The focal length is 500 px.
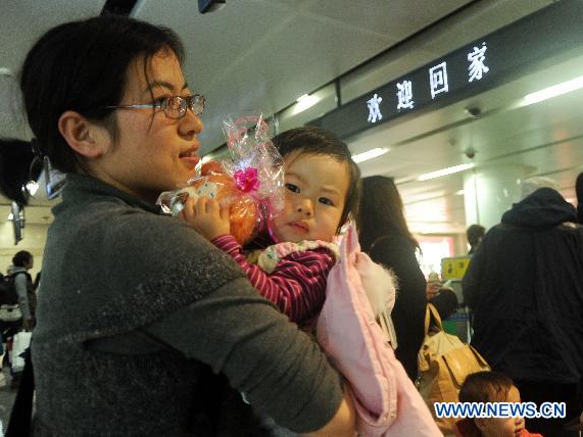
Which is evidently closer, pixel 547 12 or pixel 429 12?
pixel 547 12

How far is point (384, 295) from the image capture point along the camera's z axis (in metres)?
0.93

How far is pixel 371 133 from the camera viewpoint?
3.79 meters

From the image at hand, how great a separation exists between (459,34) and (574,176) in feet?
24.5

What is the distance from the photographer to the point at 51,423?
0.81m

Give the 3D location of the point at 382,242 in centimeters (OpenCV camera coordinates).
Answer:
(40, 10, 217)

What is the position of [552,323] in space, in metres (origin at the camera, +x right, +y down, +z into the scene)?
(1.38, 0.55, 2.63)

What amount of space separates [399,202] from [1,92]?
446 cm

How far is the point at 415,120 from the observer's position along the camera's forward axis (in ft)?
18.8

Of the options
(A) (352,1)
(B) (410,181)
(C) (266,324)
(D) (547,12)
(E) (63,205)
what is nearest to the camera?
(C) (266,324)

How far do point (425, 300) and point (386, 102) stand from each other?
74.6 inches

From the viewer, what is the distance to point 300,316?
93 cm

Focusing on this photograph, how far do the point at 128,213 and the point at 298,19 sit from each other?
10.4 ft

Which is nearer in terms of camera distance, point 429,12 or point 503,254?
point 503,254

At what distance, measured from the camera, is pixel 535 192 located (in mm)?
2834

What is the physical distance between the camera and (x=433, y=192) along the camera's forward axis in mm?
11517

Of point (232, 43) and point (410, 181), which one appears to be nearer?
point (232, 43)

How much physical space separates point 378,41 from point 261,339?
3.75m

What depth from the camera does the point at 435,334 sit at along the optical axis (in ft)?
7.86

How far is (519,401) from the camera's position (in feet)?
7.62

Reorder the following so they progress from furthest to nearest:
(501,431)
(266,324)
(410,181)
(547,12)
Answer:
(410,181)
(547,12)
(501,431)
(266,324)

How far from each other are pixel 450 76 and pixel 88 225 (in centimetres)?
288

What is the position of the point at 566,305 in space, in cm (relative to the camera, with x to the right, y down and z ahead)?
(146, 47, 265)
